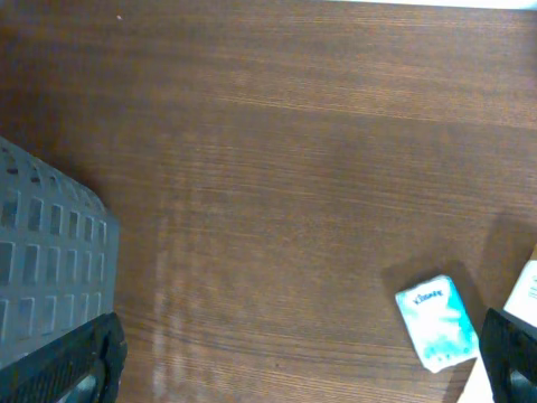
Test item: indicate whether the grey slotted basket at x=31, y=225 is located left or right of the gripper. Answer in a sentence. In this image, the grey slotted basket at x=31, y=225 sits on the gripper's left.
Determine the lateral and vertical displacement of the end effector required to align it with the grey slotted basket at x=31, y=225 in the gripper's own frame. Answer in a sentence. To center the grey slotted basket at x=31, y=225 on the tool axis, the gripper moves 19.7 cm to the left and 5.6 cm down.
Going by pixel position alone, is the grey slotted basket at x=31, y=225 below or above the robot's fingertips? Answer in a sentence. The grey slotted basket at x=31, y=225 appears above the robot's fingertips in the image.
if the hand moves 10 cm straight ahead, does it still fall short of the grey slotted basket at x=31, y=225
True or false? true
